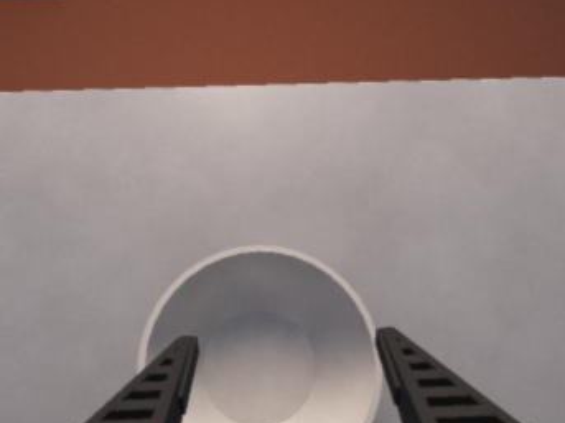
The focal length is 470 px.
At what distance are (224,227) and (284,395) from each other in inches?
3.70

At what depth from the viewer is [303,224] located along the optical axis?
0.263m

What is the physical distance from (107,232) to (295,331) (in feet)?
0.375

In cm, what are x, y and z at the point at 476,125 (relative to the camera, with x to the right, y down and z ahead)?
(12.4, -5.4, 30.1)

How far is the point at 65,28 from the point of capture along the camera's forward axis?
1399mm

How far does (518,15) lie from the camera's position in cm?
157.7

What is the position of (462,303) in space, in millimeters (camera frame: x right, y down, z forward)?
(97, 50, 251)

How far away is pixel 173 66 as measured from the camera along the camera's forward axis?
1375mm

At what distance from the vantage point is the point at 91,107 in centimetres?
28.3

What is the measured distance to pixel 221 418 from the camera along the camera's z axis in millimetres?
213

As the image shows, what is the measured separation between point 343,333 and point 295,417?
0.149 feet

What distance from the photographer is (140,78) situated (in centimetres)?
134.9

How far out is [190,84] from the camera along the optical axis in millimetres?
1354
